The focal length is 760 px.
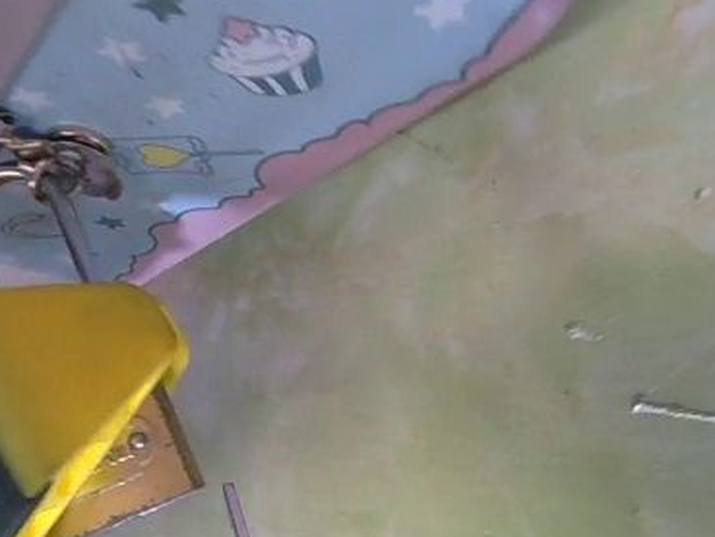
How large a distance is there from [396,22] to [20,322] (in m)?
0.074

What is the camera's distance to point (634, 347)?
114 mm

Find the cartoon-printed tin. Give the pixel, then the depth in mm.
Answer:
(229, 37), 117 mm

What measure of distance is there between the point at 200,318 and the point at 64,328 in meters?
0.105

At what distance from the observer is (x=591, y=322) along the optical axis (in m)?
0.120

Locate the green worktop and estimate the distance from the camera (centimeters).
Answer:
(655, 309), 11.3 centimeters

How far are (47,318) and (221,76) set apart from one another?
1.95 inches

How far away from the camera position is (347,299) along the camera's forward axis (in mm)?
167

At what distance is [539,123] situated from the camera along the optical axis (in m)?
0.133

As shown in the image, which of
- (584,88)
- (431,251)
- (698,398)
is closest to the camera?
(698,398)

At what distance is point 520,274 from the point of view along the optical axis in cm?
13.2

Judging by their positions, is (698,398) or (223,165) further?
(223,165)

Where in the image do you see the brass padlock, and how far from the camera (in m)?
(134, 466), 0.127 m

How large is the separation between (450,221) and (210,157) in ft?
0.166

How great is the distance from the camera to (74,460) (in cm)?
10.8

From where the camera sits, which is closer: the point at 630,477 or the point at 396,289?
the point at 630,477

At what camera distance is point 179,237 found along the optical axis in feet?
0.637

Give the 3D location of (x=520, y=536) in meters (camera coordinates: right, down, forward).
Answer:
(0.027, 0.044, 0.124)

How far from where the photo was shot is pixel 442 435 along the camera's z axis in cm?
14.1

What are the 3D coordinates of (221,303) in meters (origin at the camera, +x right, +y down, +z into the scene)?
(-0.039, 0.010, 0.212)
